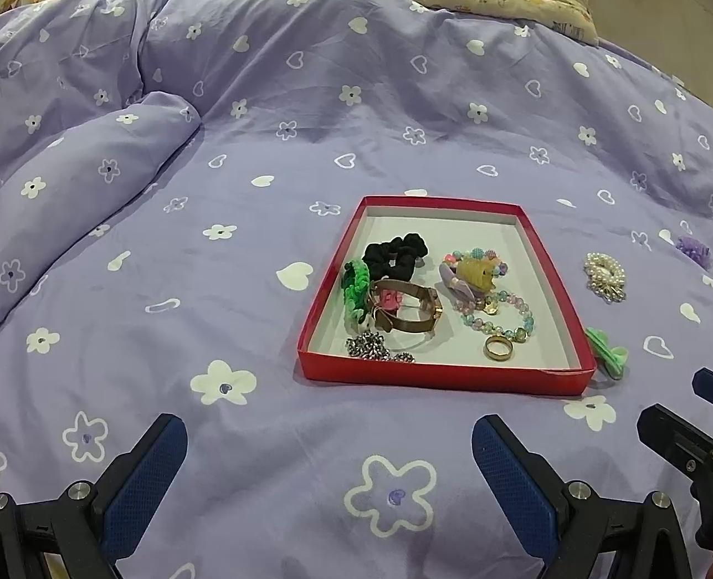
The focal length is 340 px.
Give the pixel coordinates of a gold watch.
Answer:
(409,310)

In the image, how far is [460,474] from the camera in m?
0.142

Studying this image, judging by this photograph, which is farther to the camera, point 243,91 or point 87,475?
point 243,91

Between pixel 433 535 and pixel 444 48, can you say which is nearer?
pixel 433 535

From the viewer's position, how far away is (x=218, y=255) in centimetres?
36.7

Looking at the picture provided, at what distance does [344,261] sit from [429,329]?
123mm

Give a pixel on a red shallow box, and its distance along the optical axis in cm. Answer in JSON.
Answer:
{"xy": [442, 379], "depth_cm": 20.9}

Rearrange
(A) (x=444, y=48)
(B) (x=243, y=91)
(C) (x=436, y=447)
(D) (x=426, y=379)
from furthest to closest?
(B) (x=243, y=91), (A) (x=444, y=48), (D) (x=426, y=379), (C) (x=436, y=447)

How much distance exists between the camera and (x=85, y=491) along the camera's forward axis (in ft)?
0.170

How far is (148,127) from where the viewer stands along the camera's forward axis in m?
0.519

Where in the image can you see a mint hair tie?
(607, 354)

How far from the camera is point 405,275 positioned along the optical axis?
12.28 inches

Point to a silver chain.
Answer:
[373,346]

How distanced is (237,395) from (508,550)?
18.6 centimetres

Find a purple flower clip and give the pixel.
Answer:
[694,247]

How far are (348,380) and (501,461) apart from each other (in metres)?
0.149

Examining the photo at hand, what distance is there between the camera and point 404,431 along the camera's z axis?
0.535 ft

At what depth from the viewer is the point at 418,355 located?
0.822 ft

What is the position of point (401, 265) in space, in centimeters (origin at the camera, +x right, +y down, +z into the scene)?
(4.3, -2.3, 32.4)

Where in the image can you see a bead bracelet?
[502,316]

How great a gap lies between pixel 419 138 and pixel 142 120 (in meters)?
0.529

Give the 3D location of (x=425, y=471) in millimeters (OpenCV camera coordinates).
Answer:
(34, 85, 143)

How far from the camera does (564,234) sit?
0.401 meters
